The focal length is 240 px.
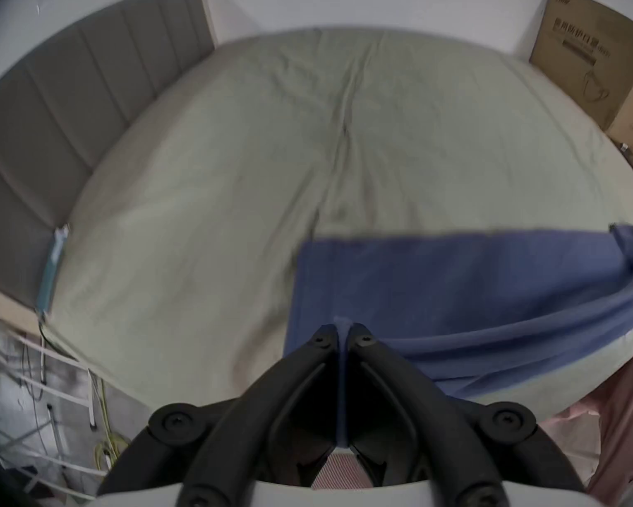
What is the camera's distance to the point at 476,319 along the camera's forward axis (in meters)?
0.16

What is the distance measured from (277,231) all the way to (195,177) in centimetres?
15.9

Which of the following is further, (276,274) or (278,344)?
(276,274)

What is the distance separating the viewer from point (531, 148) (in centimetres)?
25.5

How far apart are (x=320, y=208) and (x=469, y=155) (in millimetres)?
221

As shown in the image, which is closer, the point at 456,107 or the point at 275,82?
the point at 456,107

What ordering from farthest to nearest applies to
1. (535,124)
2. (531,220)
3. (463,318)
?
(535,124), (531,220), (463,318)

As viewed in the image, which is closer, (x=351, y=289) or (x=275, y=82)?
(x=351, y=289)

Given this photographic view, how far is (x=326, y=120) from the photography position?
307mm

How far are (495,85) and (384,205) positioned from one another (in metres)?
0.52

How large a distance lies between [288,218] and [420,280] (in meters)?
0.14

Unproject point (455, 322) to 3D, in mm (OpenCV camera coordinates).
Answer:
(112, 60, 167)

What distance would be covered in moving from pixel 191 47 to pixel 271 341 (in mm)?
967

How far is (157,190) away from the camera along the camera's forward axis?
0.28 meters

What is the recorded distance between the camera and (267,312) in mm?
193

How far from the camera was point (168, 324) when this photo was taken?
0.641ft

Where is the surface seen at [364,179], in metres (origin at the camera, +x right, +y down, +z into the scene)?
(0.053, -0.083, 0.249)

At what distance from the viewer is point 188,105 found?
1.323 ft

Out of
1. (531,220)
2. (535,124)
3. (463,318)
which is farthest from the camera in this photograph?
(535,124)

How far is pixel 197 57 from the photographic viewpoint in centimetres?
59.3

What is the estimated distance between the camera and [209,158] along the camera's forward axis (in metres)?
0.30

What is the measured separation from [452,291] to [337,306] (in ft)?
0.34

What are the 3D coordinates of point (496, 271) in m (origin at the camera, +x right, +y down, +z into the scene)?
(0.173, 0.022, 0.184)
